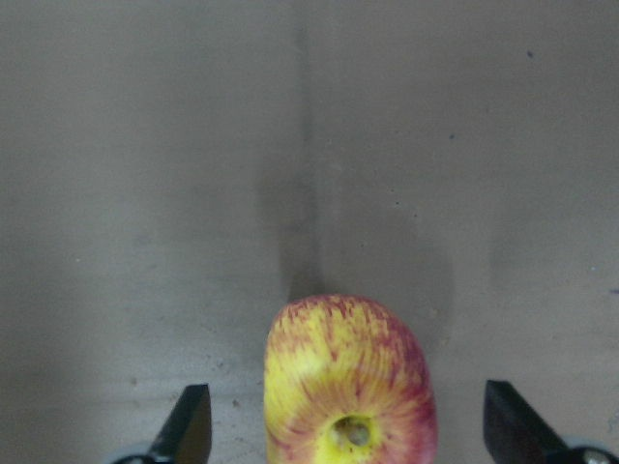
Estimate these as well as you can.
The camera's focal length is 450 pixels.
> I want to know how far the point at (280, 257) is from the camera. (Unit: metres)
Depth: 0.193 m.
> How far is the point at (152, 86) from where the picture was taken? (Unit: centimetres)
Close to 18.7 cm.
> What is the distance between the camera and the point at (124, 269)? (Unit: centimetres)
It's 19.4 cm away.
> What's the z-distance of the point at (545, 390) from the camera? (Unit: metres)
Roughly 0.199 m from the viewpoint.
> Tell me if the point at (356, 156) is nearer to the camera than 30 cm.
yes
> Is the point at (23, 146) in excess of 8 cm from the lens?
yes
